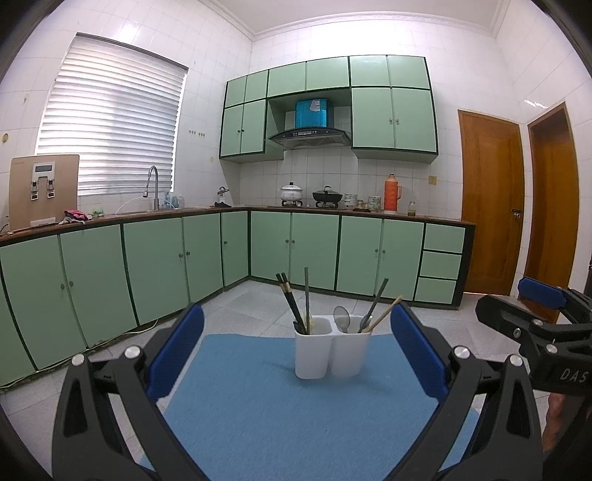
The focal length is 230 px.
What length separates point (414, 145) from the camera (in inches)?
64.44

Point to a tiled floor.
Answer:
[463, 333]

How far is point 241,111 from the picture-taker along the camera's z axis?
2247 millimetres

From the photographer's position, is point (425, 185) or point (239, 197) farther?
point (239, 197)

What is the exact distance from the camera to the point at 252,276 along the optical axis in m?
2.41

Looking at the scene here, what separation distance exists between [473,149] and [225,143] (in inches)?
110.68

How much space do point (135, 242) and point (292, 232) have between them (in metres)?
1.37

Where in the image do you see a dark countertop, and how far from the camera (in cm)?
(333, 209), 209.7 cm

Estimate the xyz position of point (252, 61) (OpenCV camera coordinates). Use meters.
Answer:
(-0.687, -2.724, 2.548)

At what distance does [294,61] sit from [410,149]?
201.8 centimetres

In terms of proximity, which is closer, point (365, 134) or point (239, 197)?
point (365, 134)

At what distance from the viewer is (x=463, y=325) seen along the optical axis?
1.38 meters

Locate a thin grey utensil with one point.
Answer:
(306,296)

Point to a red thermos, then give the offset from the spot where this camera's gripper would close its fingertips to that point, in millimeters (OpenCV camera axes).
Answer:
(392, 192), offset (799, -457, 1640)

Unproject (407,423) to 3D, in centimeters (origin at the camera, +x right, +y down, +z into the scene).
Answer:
(19.1, 31.5, 26.6)

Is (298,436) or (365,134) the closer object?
(298,436)

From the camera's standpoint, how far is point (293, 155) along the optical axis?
8.425 feet

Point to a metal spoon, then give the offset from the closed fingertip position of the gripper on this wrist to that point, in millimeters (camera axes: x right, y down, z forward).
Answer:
(341, 318), offset (86, 114, 294)

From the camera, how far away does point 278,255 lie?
222.8 centimetres

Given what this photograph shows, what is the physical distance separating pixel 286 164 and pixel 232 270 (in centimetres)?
139.1

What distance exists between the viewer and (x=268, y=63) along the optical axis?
246.1cm

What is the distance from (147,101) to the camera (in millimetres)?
1415

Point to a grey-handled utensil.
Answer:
(374, 304)
